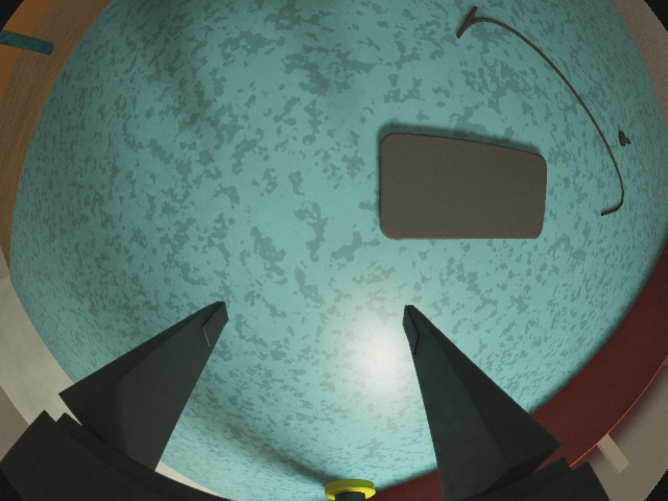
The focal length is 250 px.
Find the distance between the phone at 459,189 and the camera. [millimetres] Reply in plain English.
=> Relative to the camera, the phone at 459,189 sits at a depth of 159mm.
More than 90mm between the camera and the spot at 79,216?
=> yes
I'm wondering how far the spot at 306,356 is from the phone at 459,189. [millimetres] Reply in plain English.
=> The distance separating the phone at 459,189 and the spot at 306,356 is roughly 187mm.
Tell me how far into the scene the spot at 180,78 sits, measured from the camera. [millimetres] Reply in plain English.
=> The camera is separated from the spot at 180,78 by 140mm.
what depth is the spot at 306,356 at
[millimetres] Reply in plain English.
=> The camera is separated from the spot at 306,356 by 208mm.
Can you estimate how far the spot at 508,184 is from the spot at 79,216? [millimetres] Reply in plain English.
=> The distance separating the spot at 79,216 and the spot at 508,184 is roughly 421mm.
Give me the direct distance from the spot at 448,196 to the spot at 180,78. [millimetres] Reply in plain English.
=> Measured point to point, the spot at 448,196 and the spot at 180,78 are 231mm apart.
